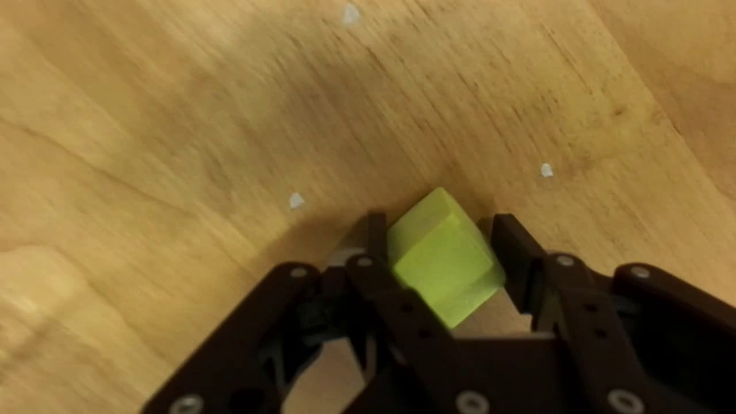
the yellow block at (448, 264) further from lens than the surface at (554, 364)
yes
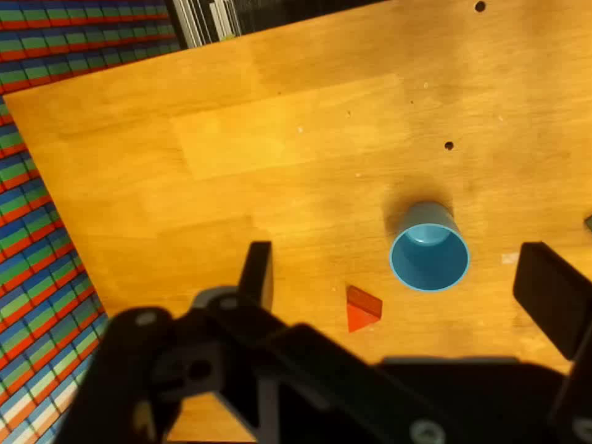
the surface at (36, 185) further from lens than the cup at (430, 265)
yes
